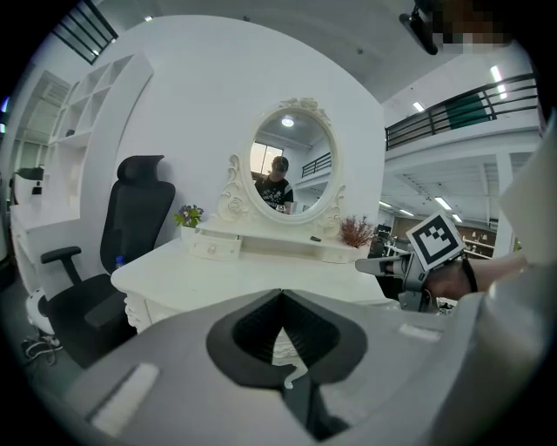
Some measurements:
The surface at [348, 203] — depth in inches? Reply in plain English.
Close to 28.4 inches.

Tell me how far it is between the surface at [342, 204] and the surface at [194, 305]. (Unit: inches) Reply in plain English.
Roughly 30.1 inches.

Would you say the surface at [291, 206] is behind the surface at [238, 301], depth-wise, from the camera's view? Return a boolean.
true

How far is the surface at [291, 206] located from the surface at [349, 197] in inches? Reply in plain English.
Best guess: 14.4 inches.

